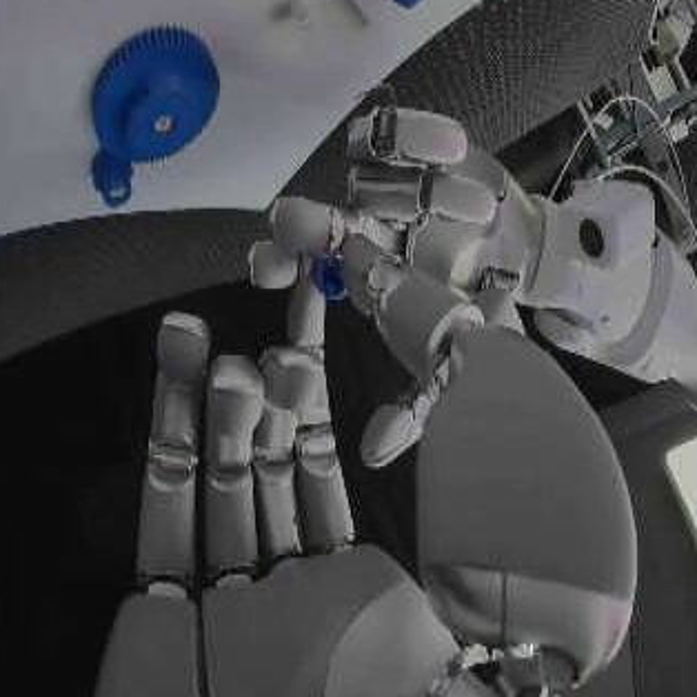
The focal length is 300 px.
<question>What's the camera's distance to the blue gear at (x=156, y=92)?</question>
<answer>9.2 centimeters.</answer>
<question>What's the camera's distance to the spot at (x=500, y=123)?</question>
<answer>36.5 centimeters.</answer>
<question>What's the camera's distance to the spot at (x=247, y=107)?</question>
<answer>15.5 centimeters.</answer>
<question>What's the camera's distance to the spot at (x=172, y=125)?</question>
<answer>11.1 centimeters.</answer>
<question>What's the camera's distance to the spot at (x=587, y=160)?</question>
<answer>78.2 centimeters.</answer>
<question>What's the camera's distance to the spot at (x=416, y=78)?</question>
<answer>21.0 centimeters.</answer>
